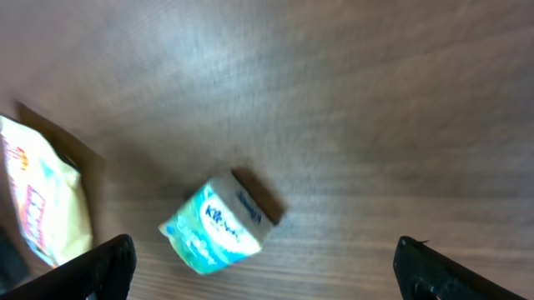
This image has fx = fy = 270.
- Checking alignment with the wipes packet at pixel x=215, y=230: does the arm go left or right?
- In the photo, the wipes packet at pixel x=215, y=230 is found to the left of the gripper.
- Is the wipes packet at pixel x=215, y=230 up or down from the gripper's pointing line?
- In the gripper's frame, the vertical direction toward the wipes packet at pixel x=215, y=230 is down.
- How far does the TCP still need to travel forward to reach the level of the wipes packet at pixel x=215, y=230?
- For the fingertips to be even with the wipes packet at pixel x=215, y=230, the arm must advance 5.7 centimeters.
